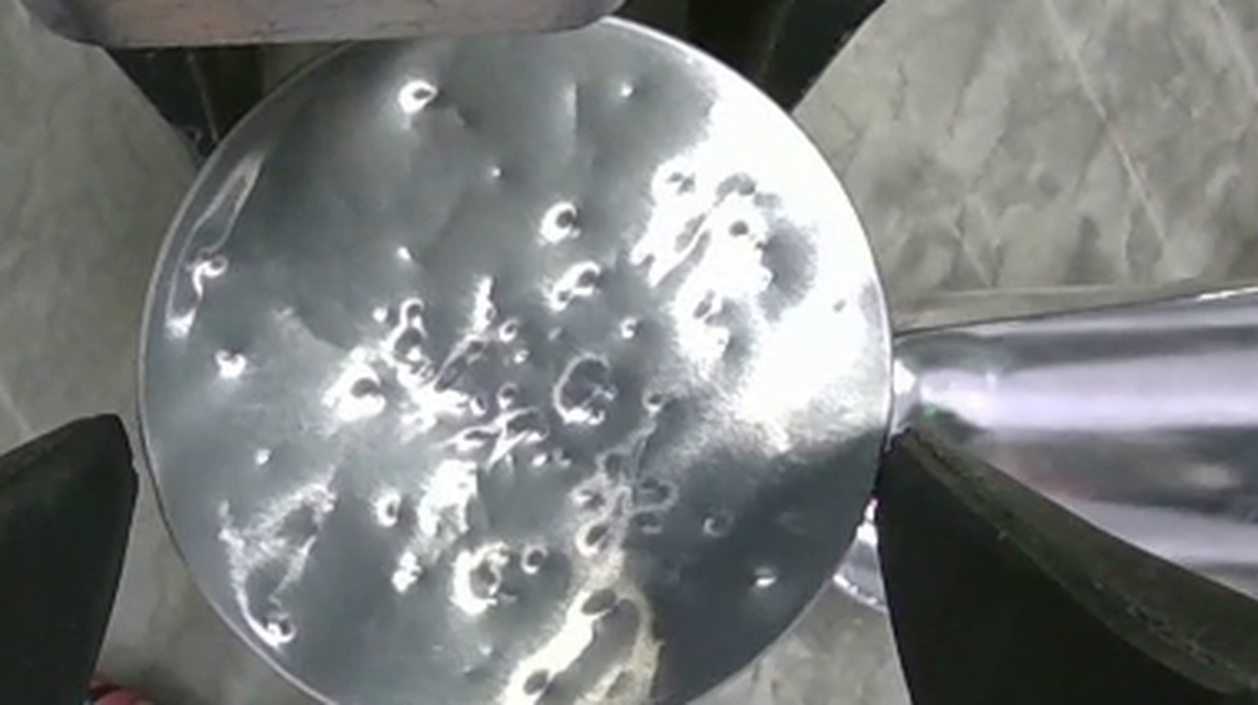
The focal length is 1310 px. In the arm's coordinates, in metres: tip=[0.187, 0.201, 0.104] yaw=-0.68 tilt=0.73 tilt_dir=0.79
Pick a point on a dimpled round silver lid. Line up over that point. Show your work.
Dimpled round silver lid: at (518, 402)
Where the gripper would land: (491, 456)
Offset right in the picture ~ 0.003 m
Offset up in the picture ~ 0.008 m
Picture right, in the arm's axes = (cos(yaw), sin(yaw)) = (cos(-0.68), sin(-0.68)) = (0.778, -0.629)
Picture up, in the arm's axes = (-sin(yaw), cos(yaw)) = (0.629, 0.778)
Move = offset right * picture right + offset up * picture up = 0.003 * (0.778, -0.629) + 0.008 * (0.629, 0.778) = (0.007, 0.004) m
Target = tip + move = (0.187, 0.201) + (0.007, 0.004) = (0.194, 0.205) m
Distance to move = sqrt(0.007**2 + 0.004**2) = 0.008 m
Lined up before the move (within 0.02 m)? 0.008 < 0.02, so yes
